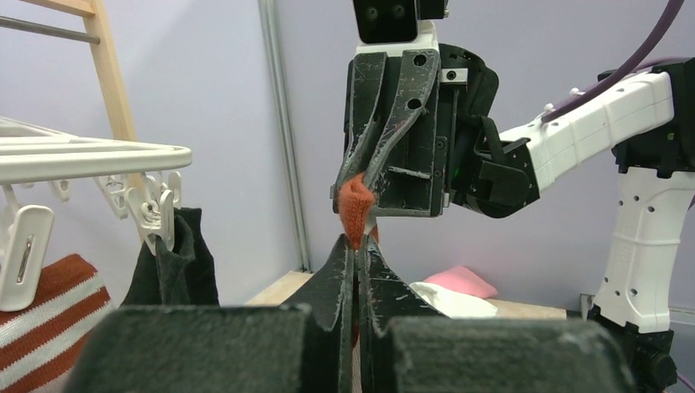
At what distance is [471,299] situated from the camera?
703 mm

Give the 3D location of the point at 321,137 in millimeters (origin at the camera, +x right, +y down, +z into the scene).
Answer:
(-71, -162, 997)

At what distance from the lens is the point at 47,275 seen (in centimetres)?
20.3

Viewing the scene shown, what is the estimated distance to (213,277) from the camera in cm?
29.7

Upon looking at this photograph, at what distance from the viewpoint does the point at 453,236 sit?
0.886 metres

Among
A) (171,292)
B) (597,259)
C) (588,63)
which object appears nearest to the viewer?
(171,292)

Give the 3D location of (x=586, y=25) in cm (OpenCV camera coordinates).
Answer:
(44.0, -31.5, 65.2)

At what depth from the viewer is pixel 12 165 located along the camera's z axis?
0.181 m

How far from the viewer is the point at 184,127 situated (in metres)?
0.781

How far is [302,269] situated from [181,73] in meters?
0.627

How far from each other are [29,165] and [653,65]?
52.0 centimetres

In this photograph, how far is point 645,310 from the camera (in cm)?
41.5

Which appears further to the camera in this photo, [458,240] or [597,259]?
[458,240]

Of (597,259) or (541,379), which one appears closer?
(541,379)

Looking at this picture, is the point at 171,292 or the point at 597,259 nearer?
the point at 171,292

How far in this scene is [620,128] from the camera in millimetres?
351

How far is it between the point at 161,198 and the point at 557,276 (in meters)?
0.817

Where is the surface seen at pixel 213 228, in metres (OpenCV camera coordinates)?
(-0.312, 0.075, 0.849)

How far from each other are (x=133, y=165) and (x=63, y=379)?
126 millimetres

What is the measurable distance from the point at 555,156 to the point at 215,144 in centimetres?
72.4

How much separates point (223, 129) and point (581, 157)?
0.748m

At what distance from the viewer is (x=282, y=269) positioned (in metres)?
1.059

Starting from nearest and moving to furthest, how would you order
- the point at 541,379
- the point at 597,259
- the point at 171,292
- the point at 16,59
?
the point at 541,379 → the point at 171,292 → the point at 16,59 → the point at 597,259
